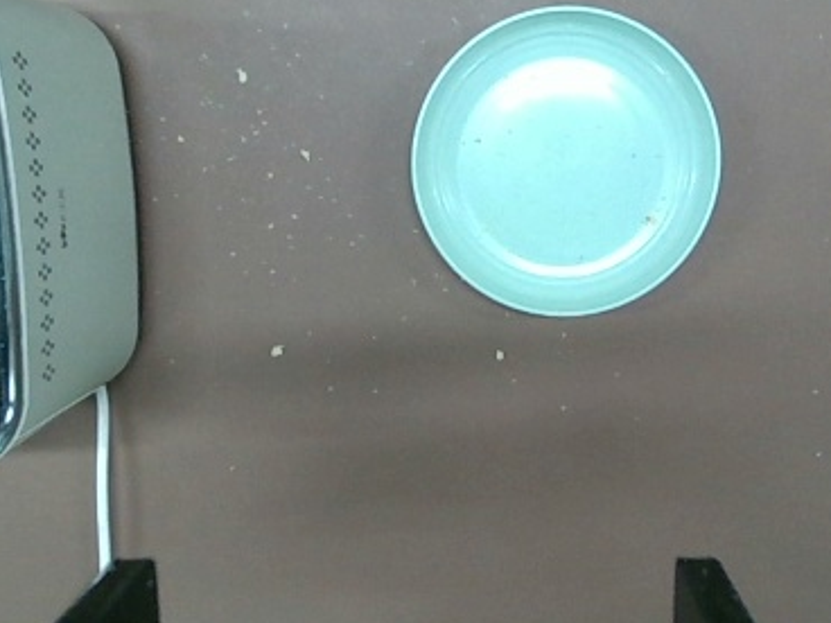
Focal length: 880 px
Is the horizontal gap from the toaster to the left edge bigger than half the image width?

no

Suppose a robot must pull the toaster, not push it, so it lines up with the image centre. Which side of the toaster should the gripper hold, right or left?

right

